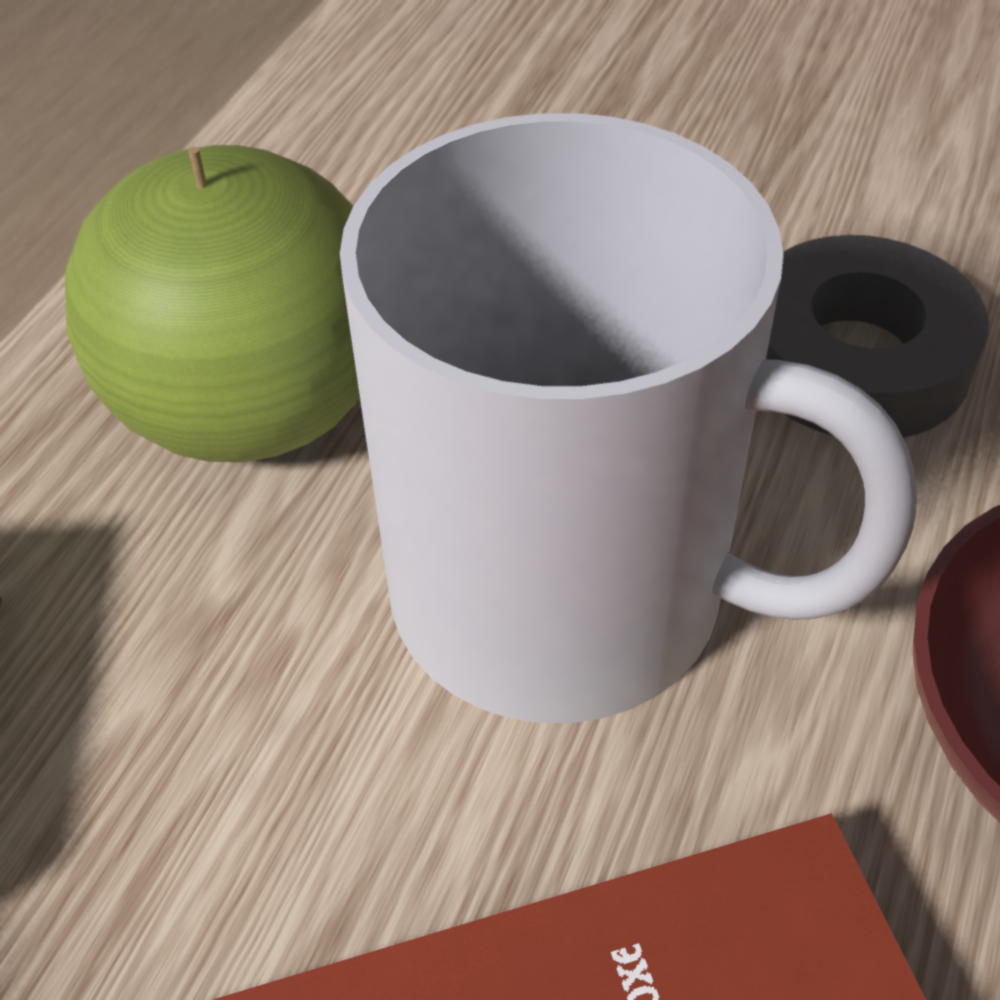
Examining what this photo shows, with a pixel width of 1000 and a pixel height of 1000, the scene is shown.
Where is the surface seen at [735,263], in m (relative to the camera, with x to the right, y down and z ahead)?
(0.049, -0.049, 0.273)

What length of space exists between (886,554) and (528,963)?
109 mm

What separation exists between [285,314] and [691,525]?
0.11 m

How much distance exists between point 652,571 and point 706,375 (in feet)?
0.17

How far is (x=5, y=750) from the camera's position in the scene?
30.8 centimetres

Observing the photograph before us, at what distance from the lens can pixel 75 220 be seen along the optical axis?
1.58m

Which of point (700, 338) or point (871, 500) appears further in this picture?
point (700, 338)

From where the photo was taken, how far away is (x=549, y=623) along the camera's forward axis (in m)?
0.28

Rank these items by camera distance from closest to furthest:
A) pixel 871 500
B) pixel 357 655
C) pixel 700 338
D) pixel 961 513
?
pixel 871 500
pixel 700 338
pixel 357 655
pixel 961 513

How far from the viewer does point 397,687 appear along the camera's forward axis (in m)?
0.32

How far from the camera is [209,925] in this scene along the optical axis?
280 mm

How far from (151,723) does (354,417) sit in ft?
0.35

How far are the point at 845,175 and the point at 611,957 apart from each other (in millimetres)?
287

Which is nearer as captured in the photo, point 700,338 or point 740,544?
point 700,338

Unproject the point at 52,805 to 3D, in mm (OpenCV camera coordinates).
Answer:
(-102, 70, 299)

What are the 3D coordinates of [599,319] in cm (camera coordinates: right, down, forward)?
(2.4, -4.4, 31.9)

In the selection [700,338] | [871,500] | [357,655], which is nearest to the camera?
[871,500]

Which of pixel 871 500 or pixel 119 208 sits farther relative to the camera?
pixel 119 208

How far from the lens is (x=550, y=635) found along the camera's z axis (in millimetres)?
282

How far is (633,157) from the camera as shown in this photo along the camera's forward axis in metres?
0.28

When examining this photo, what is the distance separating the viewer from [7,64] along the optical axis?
180.5cm

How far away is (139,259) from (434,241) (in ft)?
0.24

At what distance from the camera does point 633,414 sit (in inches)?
9.09
